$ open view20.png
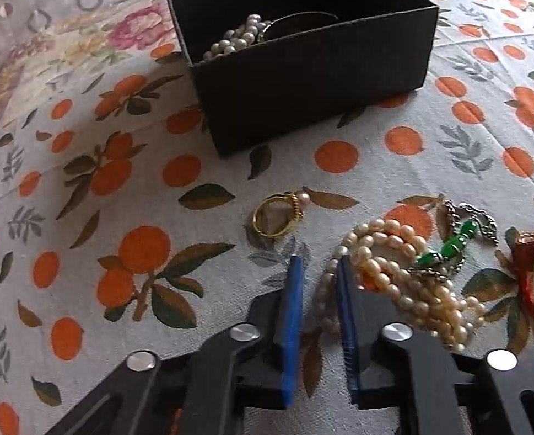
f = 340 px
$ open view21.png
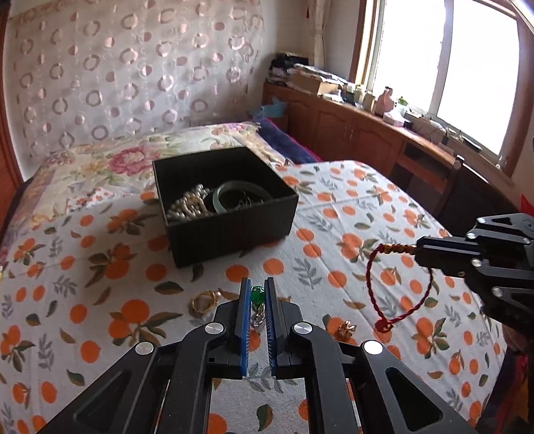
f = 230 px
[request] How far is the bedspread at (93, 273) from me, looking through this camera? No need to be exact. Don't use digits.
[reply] seventeen centimetres
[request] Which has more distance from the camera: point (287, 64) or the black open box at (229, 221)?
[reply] point (287, 64)
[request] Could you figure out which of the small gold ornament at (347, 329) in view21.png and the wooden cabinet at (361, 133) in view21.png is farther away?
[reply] the wooden cabinet
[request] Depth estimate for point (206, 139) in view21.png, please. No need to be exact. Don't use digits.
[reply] one hundred thirteen centimetres
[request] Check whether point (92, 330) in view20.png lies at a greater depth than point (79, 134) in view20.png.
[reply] no
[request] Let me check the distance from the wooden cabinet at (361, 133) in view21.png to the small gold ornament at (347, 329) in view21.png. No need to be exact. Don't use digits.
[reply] one hundred forty-five centimetres
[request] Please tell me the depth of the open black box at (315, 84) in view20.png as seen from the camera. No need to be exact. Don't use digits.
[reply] fifteen centimetres
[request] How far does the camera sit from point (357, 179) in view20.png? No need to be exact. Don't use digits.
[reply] fifteen centimetres
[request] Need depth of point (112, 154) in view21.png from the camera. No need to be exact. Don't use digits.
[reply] ninety-four centimetres
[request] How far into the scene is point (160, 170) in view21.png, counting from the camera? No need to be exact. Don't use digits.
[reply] twenty-five centimetres
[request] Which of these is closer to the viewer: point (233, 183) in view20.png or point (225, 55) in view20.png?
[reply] point (225, 55) in view20.png
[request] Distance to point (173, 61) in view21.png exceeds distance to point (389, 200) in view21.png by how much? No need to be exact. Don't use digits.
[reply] one hundred nine centimetres
